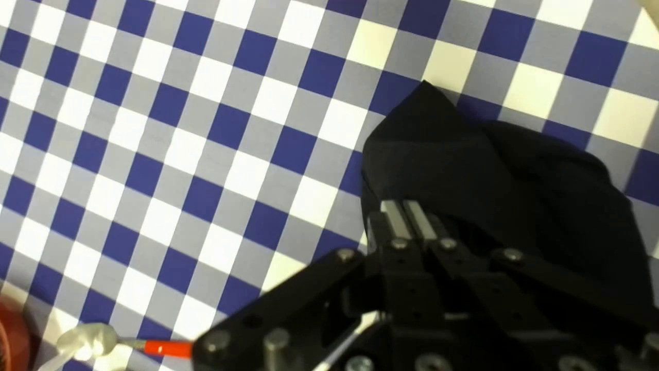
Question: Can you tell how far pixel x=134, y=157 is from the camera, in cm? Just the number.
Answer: 45

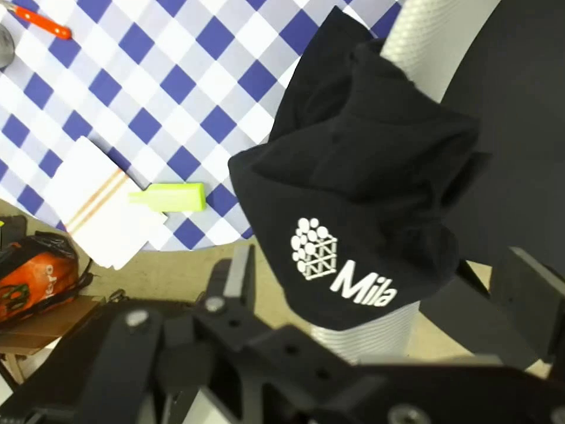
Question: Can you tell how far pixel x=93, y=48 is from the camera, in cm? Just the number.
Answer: 63

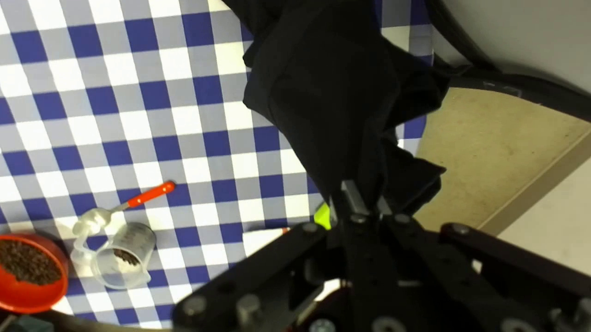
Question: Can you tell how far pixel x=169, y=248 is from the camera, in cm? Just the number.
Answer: 62

